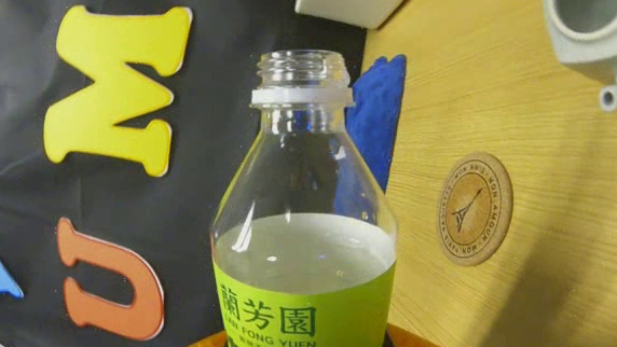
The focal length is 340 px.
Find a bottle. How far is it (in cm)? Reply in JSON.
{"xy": [303, 232], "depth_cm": 8.7}
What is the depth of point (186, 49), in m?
0.53
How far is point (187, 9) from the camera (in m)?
0.51
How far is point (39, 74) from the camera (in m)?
0.50
